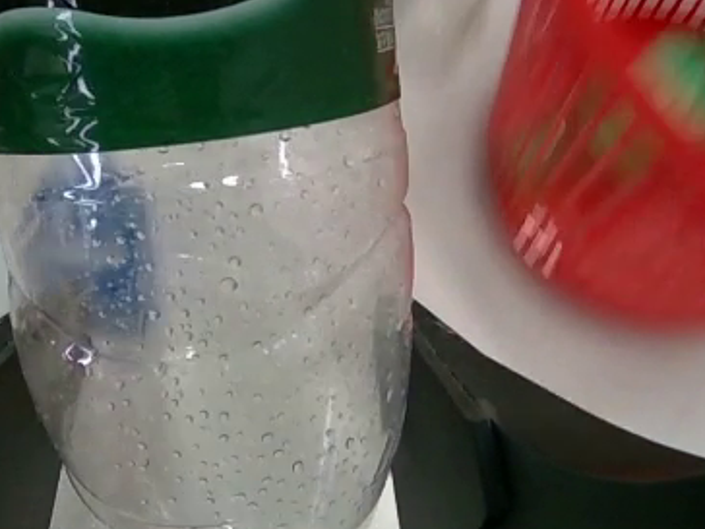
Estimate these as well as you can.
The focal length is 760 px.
Seen from the camera, which is farther off, point column 655, row 485 or point column 651, row 31? Return JSON. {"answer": "point column 651, row 31"}
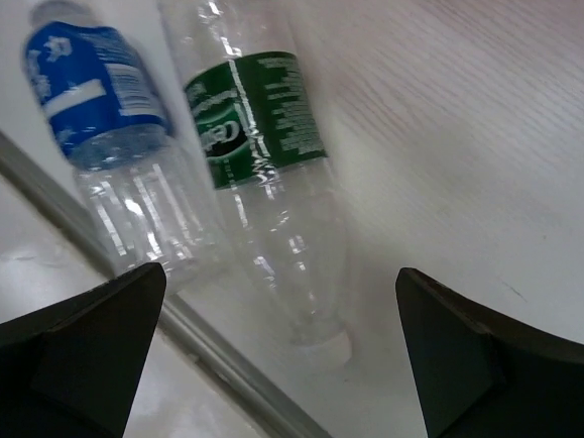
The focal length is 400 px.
Seen from the camera, which is farther off, point column 299, row 102 or point column 210, row 423? Return JSON. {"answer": "point column 210, row 423"}
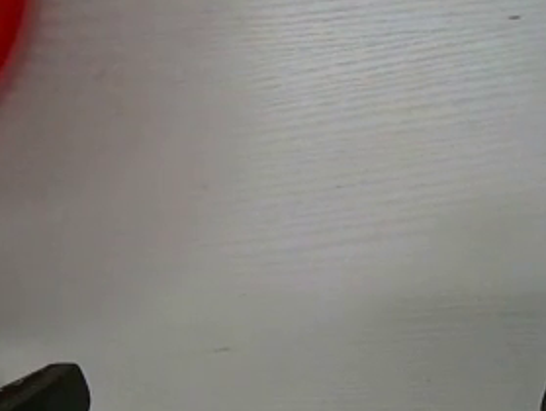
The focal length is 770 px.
Seen from the camera, which is farther off, point column 22, row 400 or point column 132, row 112? Return JSON. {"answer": "point column 132, row 112"}
